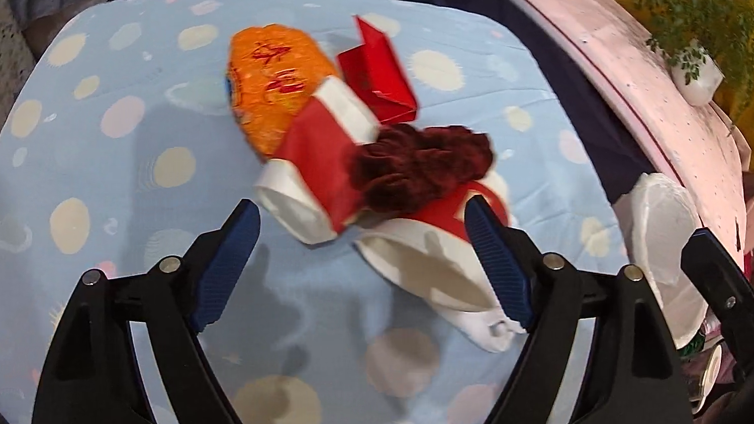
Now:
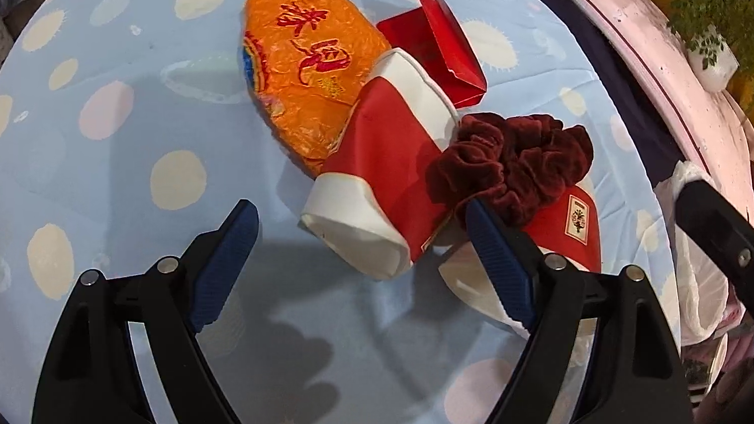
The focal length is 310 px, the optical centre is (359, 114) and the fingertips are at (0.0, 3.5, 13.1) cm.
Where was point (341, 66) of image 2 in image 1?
[298, 89]
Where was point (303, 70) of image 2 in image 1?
[269, 91]
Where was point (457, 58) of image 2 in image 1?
[390, 82]
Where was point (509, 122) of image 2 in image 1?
[421, 131]
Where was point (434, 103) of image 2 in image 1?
[356, 116]
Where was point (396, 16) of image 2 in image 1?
[351, 49]
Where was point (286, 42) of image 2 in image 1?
[257, 70]
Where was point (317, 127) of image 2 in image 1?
[274, 132]
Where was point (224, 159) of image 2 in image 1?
[210, 153]
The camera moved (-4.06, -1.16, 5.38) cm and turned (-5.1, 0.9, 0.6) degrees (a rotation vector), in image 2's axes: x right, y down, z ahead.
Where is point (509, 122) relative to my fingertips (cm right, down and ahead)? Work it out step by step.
In image 1: (421, 131)
Lens distortion: too large to triangulate
Depth ≈ 14.1 cm
Right of the camera ≈ 7.5 cm
Down from the camera ≈ 0.4 cm
Offset = (right, down, depth) − fingertips = (7.5, 0.4, 14.1) − (0.0, 3.5, 13.1) = (7.5, -3.1, 1.0) cm
Between the fingers? no
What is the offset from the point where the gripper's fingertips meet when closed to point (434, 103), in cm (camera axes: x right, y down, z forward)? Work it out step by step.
In image 1: (356, 116)
Lens distortion: small
With the camera's turn undone = (356, 116) rotated by (5.1, -0.9, -0.6) degrees = (351, 88)
Parallax in x = 351 − 434 = -83 px
Pixels from centre = 351 − 359 = -8 px
Depth = (focal length × move right − pixels from centre × move ahead) / parallax = (310 × (-4.06) − (-8) × 5.38) / (-83) = (-1258.6 − (-43.04)) / (-83) = -1215.56 / (-83) = 14.6 cm
Right of the camera = (x − centre x) × depth / focal length = (434 − 359) × 14.6 / 310 = 3.5 cm
Down from the camera = (y − centre y) × depth / focal length = (103 − 114) × 14.6 / 310 = -0.5 cm
Offset = (right, down, depth) − fingertips = (3.5, -0.5, 14.6) − (0.0, 3.5, 13.1) = (3.5, -4.0, 1.5) cm
Between the fingers? no
